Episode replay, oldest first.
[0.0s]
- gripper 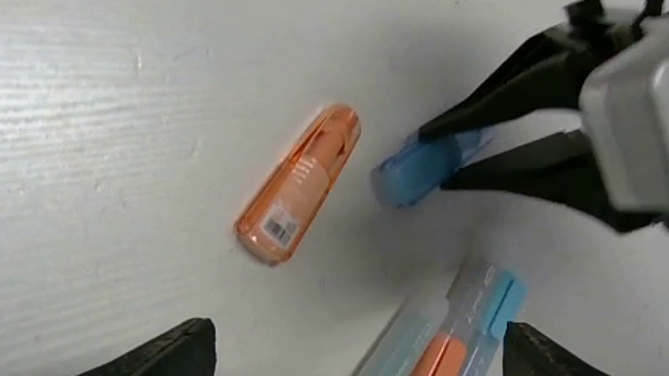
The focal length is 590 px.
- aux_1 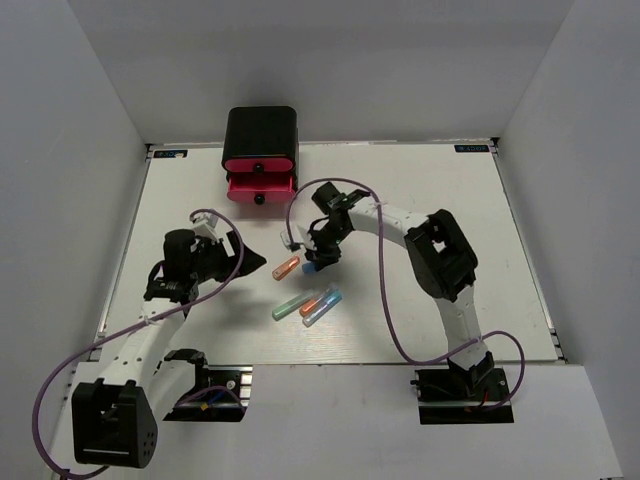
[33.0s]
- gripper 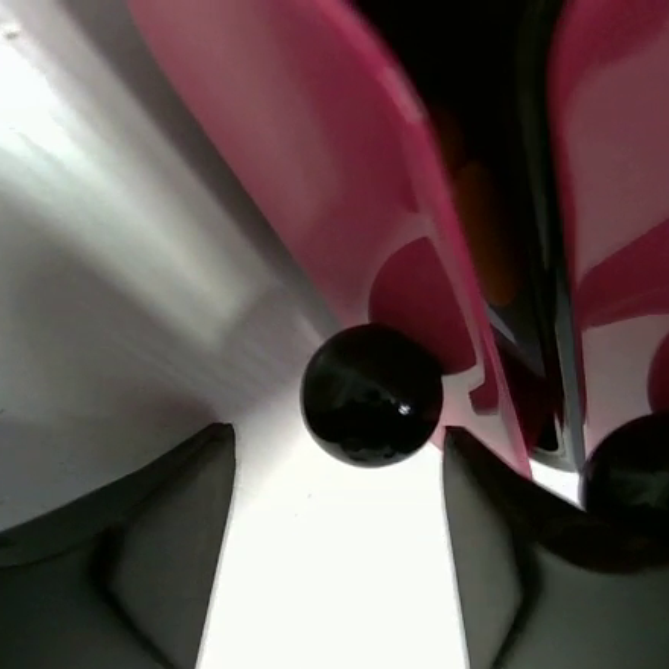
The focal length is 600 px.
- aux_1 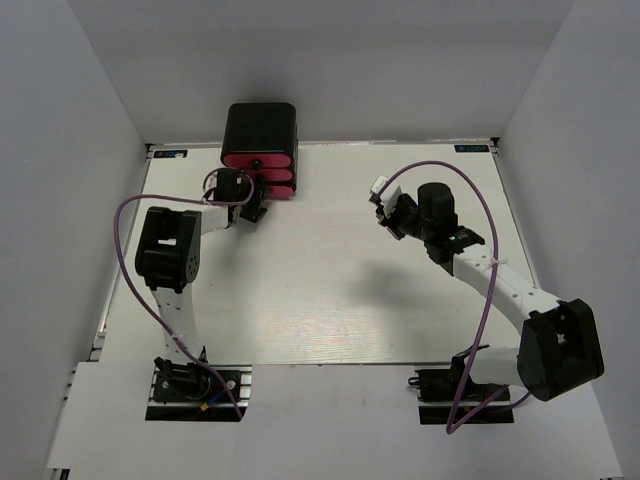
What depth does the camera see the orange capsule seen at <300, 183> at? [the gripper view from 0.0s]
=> Roughly 26.1 cm.
